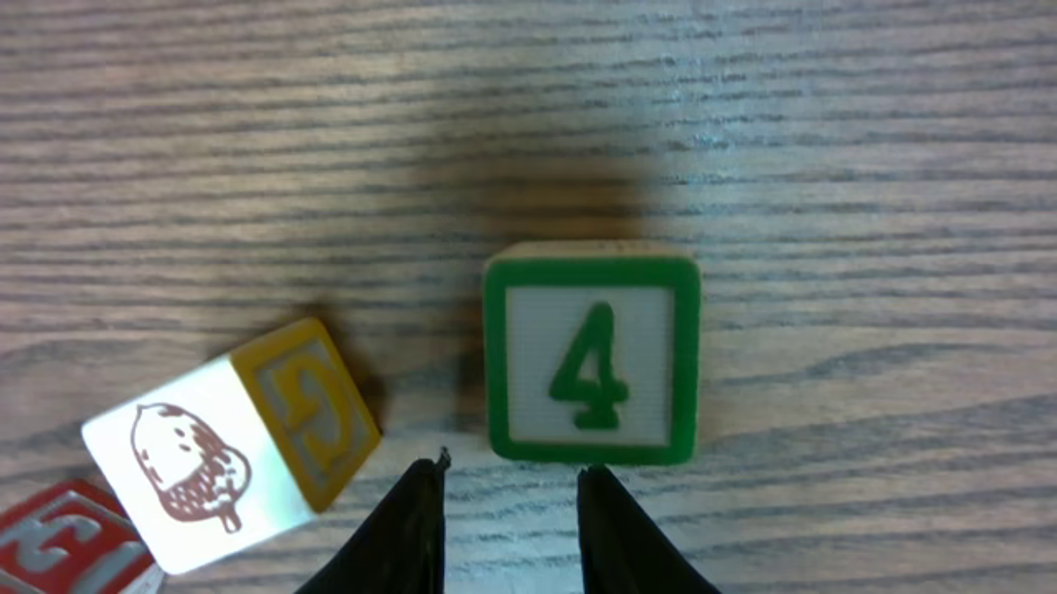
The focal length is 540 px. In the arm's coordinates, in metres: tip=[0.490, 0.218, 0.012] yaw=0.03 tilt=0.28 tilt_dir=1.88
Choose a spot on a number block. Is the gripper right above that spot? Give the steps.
Number block: at (592, 302)
Spot straight below the gripper: (529, 453)
Offset right in the image ≈ 0.010 m
Offset up in the image ≈ 0.037 m
Image right, in the arm's axes = (cos(yaw), sin(yaw)) = (cos(0.03), sin(0.03)) = (1.000, 0.030)
Image up, in the arm's axes = (-sin(yaw), cos(yaw)) = (-0.030, 1.000)
Move = offset right * image right + offset up * image up = 0.010 * (1.000, 0.030) + 0.037 * (-0.030, 1.000) = (0.009, 0.037) m
Goal = tip + move = (0.490, 0.218) + (0.009, 0.037) = (0.499, 0.255) m
Length of the move = sqrt(0.009^2 + 0.037^2) = 0.038 m
Lined up (within 0.02 m)? 0.038 >= 0.02, so no
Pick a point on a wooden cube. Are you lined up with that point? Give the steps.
Wooden cube: at (71, 546)
Spot straight below the gripper: (529, 453)
Offset right in the image ≈ -0.093 m
Offset up in the image ≈ -0.019 m
Image right, in the arm's axes = (cos(yaw), sin(yaw)) = (cos(0.03), sin(0.03)) = (1.000, 0.030)
Image up, in the arm's axes = (-sin(yaw), cos(yaw)) = (-0.030, 1.000)
Move = offset right * image right + offset up * image up = -0.093 * (1.000, 0.030) + (-0.019) * (-0.030, 1.000) = (-0.092, -0.022) m
Goal = tip + move = (0.490, 0.218) + (-0.092, -0.022) = (0.398, 0.196) m
Length of the move = sqrt((-0.092)^2 + (-0.022)^2) = 0.095 m
Lined up (within 0.02 m)? 0.095 >= 0.02, so no
